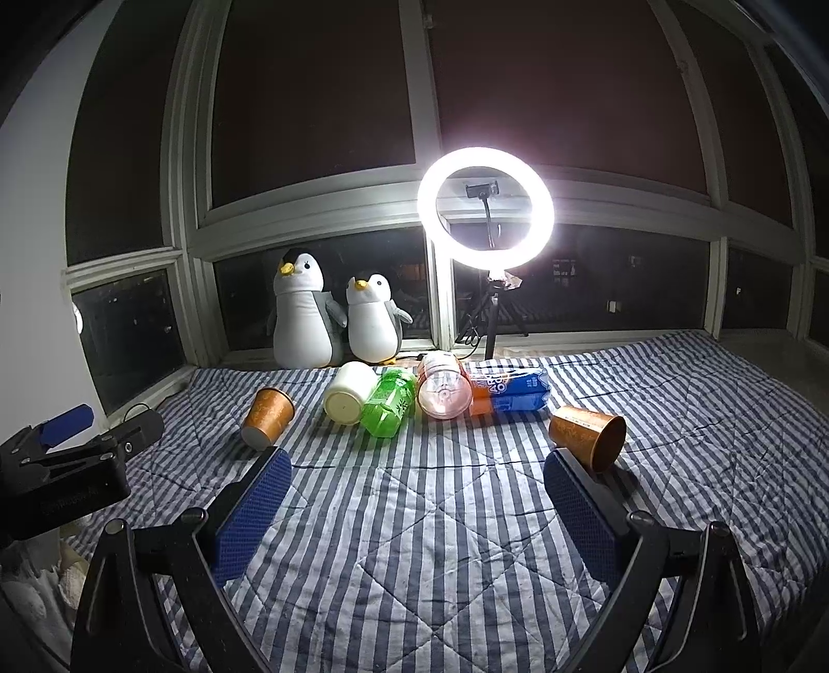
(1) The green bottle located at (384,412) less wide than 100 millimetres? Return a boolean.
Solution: true
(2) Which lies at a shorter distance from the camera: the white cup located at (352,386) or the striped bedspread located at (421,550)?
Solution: the striped bedspread
